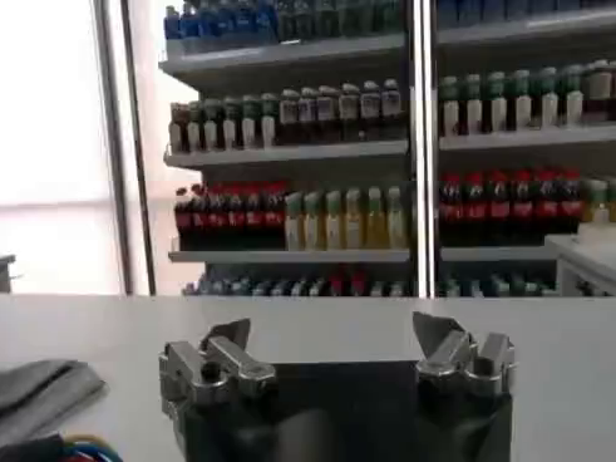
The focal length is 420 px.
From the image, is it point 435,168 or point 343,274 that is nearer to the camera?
point 435,168

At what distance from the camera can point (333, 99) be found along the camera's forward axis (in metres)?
1.429

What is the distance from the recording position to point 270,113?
1494 mm

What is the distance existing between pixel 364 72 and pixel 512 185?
2.244 feet

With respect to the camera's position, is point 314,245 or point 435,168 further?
point 314,245

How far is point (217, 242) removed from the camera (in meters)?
1.567

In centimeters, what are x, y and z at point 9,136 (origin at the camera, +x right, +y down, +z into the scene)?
(-174.1, -55.1, 247.7)

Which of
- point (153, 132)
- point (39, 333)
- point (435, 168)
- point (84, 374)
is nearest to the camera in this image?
point (84, 374)

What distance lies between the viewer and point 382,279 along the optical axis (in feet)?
5.026

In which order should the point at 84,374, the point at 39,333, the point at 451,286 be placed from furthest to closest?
the point at 451,286 → the point at 39,333 → the point at 84,374

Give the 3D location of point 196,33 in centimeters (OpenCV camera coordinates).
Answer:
(-41.0, -72.7, 155.3)

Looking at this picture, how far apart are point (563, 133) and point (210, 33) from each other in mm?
1254

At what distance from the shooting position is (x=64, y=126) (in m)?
2.376

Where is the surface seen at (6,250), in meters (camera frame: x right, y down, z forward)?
(-1.846, 0.121, 2.592)

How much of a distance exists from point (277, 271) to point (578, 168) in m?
1.200

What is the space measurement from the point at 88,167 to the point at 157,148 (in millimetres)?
461

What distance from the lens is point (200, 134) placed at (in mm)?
1556

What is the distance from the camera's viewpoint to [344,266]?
159.4 centimetres

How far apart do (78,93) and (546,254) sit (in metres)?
2.415

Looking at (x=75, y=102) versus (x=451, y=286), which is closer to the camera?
(x=451, y=286)

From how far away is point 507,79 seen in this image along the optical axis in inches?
50.51

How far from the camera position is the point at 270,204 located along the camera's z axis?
1.488 m

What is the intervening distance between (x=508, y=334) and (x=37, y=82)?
108.59 inches
